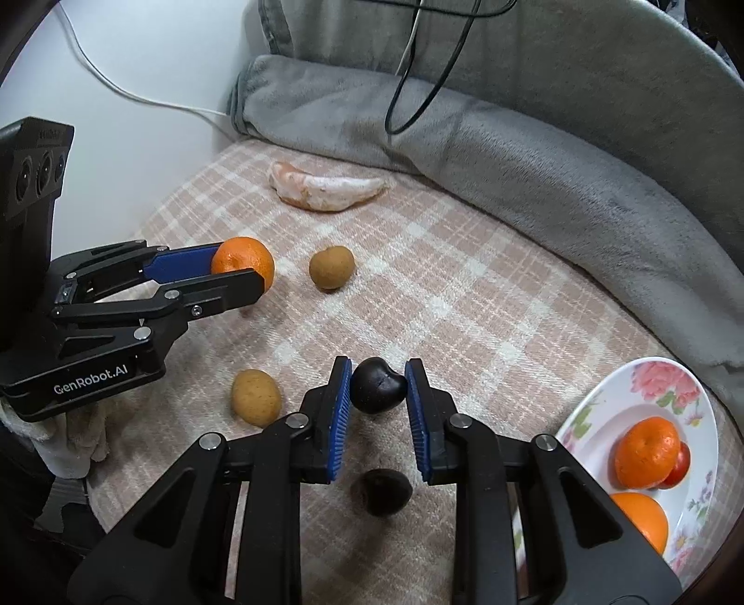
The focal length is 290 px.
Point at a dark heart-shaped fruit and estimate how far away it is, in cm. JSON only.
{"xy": [376, 392], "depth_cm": 11.0}
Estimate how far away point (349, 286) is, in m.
0.175
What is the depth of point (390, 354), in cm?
15.2
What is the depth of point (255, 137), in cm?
29.2
